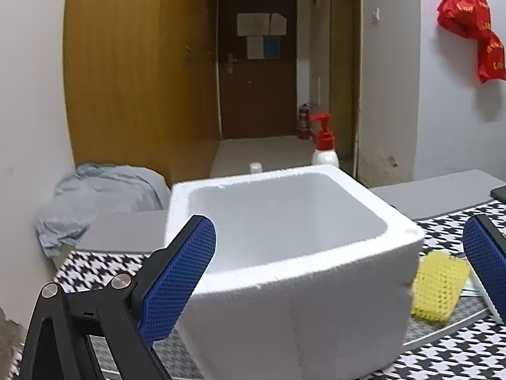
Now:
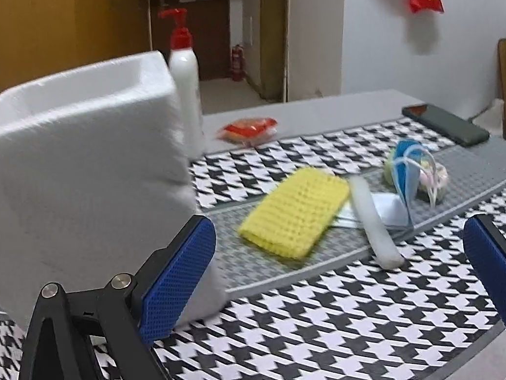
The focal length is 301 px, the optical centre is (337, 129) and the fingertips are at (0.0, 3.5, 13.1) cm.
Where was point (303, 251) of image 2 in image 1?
[448, 315]
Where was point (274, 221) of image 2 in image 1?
[424, 295]
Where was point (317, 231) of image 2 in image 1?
[455, 301]
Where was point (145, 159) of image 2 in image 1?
[398, 273]
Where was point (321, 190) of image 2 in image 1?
[450, 270]
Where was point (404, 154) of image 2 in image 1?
out of view
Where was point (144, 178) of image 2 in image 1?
[394, 285]
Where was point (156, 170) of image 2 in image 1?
[401, 279]
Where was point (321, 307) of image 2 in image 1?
[462, 351]
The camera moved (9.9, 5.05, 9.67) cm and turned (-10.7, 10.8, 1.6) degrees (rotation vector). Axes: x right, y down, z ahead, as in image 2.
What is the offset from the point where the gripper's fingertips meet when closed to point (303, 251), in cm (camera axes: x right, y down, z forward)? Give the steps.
Same point in image 1: (448, 315)
Lens distortion: too large to triangulate
Depth ≈ 22.5 cm
Right of the camera ≈ -2.8 cm
Down from the camera ≈ 9.7 cm
From the fingertips = (right, down, depth) - fingertips = (-2.8, 9.7, 22.5) - (0.0, 3.5, 13.1) = (-2.8, 6.2, 9.4) cm
Between the fingers? no
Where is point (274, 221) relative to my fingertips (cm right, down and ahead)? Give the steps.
Same point in image 1: (424, 295)
Lens distortion: too large to triangulate
Depth ≈ 25.1 cm
Right of the camera ≈ -5.5 cm
Down from the camera ≈ 8.1 cm
From the fingertips = (right, down, depth) - fingertips = (-5.5, 8.1, 25.1) - (0.0, 3.5, 13.1) = (-5.5, 4.6, 12.0) cm
Between the fingers? no
